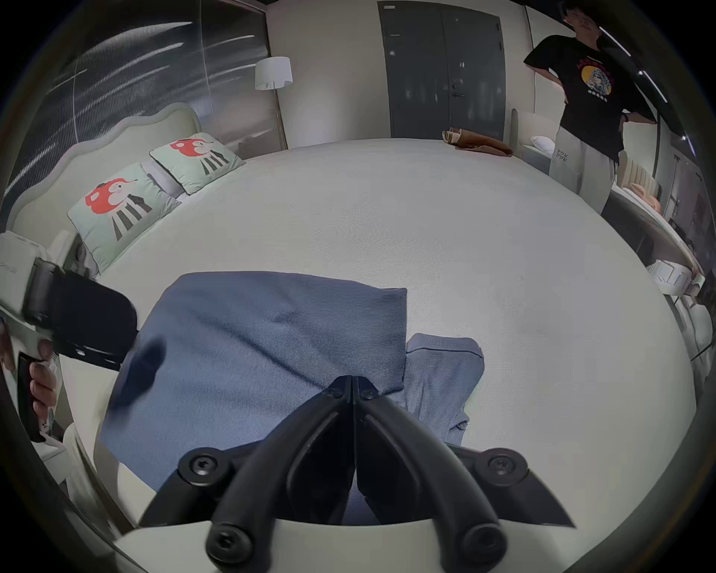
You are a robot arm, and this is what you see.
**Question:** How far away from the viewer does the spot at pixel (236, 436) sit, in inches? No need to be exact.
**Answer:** Roughly 4 in from the viewpoint.

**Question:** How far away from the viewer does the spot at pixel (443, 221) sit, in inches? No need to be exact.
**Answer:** Roughly 10 in from the viewpoint.

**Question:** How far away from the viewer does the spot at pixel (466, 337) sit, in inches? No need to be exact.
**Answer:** Roughly 5 in from the viewpoint.

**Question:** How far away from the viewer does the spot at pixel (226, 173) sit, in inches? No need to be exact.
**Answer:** Roughly 34 in from the viewpoint.

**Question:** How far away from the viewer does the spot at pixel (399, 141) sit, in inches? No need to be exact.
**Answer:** Roughly 34 in from the viewpoint.

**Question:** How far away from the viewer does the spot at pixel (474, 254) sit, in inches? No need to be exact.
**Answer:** Roughly 8 in from the viewpoint.

